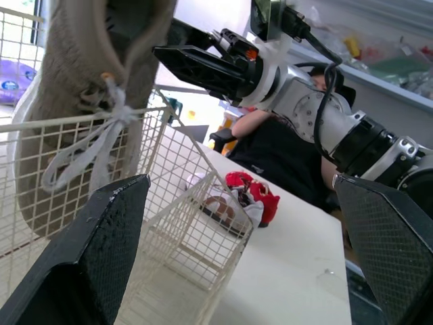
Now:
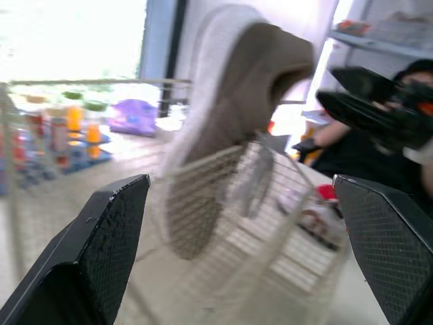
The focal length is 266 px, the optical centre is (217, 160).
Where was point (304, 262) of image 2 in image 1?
[206, 254]
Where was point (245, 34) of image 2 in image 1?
out of view
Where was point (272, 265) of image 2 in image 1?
[172, 260]
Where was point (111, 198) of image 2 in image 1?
on the gripper
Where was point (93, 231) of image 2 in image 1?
on the gripper
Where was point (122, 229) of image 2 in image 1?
on the gripper
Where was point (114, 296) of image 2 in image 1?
on the gripper
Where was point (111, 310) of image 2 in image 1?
on the gripper
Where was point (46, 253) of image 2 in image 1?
on the gripper
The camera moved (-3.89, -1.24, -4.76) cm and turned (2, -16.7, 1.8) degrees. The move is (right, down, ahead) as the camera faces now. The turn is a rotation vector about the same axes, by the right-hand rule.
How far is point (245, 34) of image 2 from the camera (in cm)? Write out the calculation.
Same point in image 1: out of view, so can't triangulate
Depth by eye ≈ 25.4 cm
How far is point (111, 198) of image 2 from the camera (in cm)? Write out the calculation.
Same point in image 1: it moves with the camera, so can't triangulate
Depth by eye ≈ 7.2 cm
